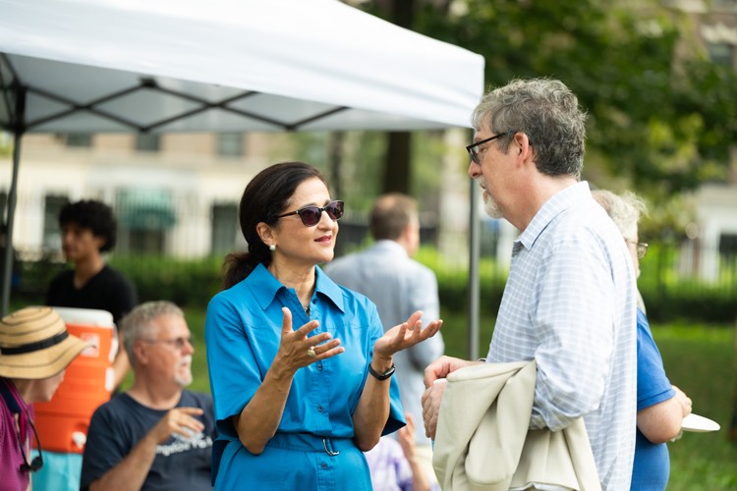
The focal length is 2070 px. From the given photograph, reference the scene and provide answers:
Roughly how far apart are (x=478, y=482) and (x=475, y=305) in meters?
5.58

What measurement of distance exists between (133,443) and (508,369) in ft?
12.2

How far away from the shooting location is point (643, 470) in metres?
5.98

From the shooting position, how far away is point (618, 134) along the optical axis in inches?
1081

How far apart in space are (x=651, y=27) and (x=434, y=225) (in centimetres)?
1696

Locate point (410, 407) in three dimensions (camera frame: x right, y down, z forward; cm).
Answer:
(23, 91, 1159)

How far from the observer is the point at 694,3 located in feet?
171

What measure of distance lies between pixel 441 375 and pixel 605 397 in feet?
1.81

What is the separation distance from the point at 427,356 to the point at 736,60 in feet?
186

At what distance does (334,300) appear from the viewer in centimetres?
628

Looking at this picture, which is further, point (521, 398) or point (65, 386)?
point (65, 386)

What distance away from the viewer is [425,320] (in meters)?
11.9

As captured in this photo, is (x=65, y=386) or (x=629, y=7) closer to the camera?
(x=65, y=386)

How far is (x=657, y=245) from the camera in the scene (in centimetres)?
4047

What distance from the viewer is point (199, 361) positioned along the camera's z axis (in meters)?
26.1

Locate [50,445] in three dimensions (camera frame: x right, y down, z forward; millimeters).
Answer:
(-1430, 900, 9305)

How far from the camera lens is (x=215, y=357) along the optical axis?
5812 mm

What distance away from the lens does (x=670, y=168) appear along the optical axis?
3106 centimetres

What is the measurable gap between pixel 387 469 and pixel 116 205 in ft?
113

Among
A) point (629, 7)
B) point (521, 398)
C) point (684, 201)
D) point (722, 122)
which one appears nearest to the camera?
point (521, 398)

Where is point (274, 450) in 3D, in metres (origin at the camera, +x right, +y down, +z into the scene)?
(-0.27, 0.58, 5.85)

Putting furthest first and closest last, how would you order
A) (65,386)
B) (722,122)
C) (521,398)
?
(722,122), (65,386), (521,398)

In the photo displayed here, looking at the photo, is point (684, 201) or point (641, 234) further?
point (684, 201)
